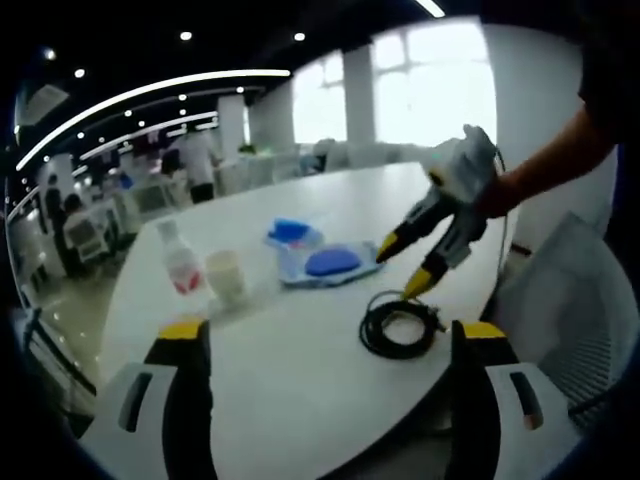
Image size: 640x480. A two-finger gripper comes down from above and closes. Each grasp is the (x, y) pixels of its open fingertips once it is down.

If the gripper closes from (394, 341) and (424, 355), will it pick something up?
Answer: No

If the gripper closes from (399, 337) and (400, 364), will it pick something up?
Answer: Yes

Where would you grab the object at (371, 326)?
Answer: [[392, 298], [398, 322]]

